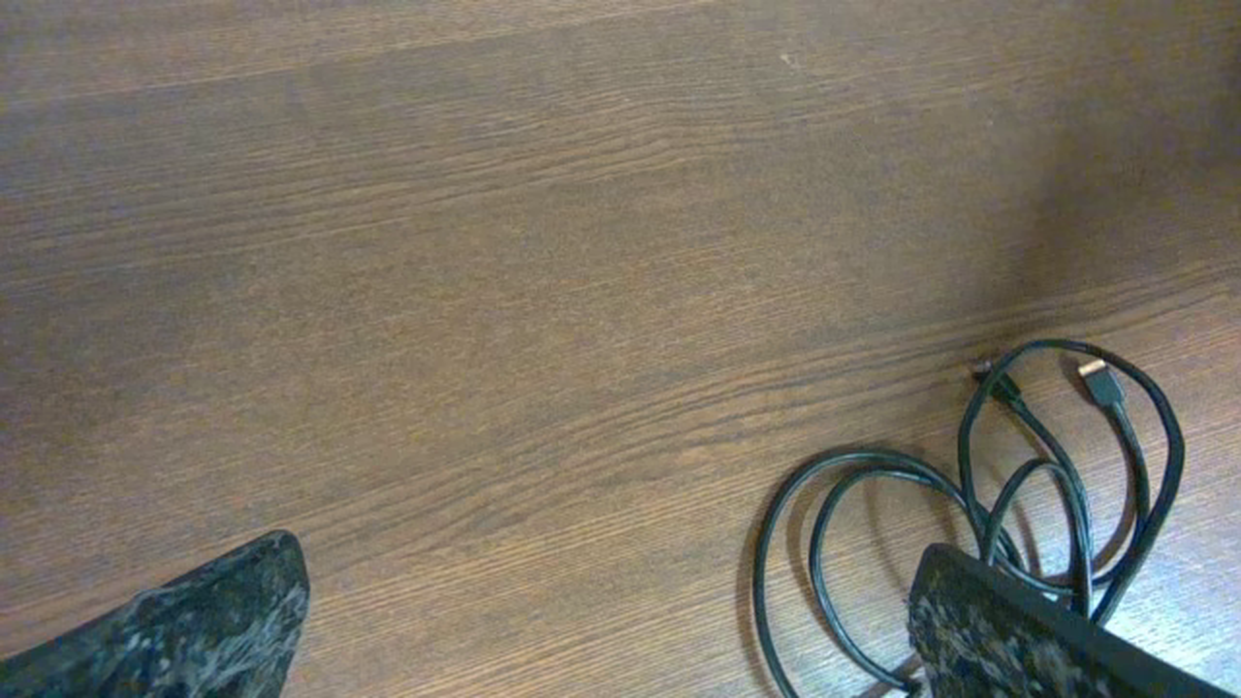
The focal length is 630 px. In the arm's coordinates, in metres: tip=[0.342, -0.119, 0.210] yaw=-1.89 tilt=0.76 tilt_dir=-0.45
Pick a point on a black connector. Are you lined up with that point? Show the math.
Black connector: at (1096, 375)
Going straight down, the gripper lands at: (562, 550)
Error right in the image ≈ 0.309 m
Error up in the image ≈ 0.100 m
Image right, in the arm's axes = (cos(yaw), sin(yaw)) = (cos(-1.89), sin(-1.89)) = (-0.314, -0.949)
Image up, in the arm's axes = (-sin(yaw), cos(yaw)) = (0.949, -0.314)
Move = error right × image right + error up × image up = 0.309 × (-0.314, -0.949) + 0.100 × (0.949, -0.314) = (-0.002, -0.325) m
New position = tip + move = (0.342, -0.119) + (-0.002, -0.325) = (0.340, -0.444) m
Distance to move = √((-0.002)² + (-0.325)²) = 0.325 m
Lined up (within 0.02 m)? 0.325 ≥ 0.02, so no
